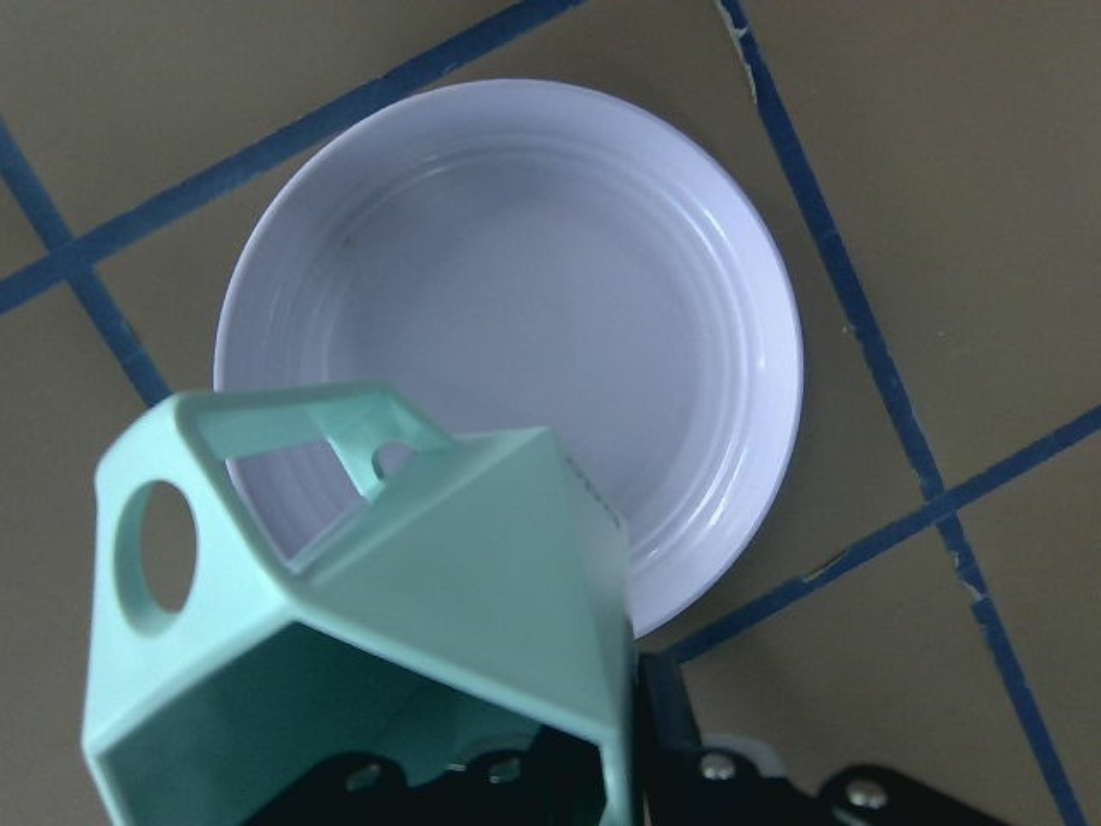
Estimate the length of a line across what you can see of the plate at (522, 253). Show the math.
Actual span ≈ 19.2 cm
Edges: (300, 172), (788, 458)
Span in the image = √((788 - 300)² + (458 - 172)²) = 566 px
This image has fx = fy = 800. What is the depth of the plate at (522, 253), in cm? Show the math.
Depth = focal length × actual span / span in the image = 800 × 19.2 / 566 = 27.1 cm
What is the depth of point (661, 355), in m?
0.30
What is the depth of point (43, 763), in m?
0.30
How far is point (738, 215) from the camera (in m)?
0.27
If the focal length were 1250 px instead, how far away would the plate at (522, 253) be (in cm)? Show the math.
Depth = focal length × actual span / span in the image = 1250 × 19.2 / 566 = 42.4 cm
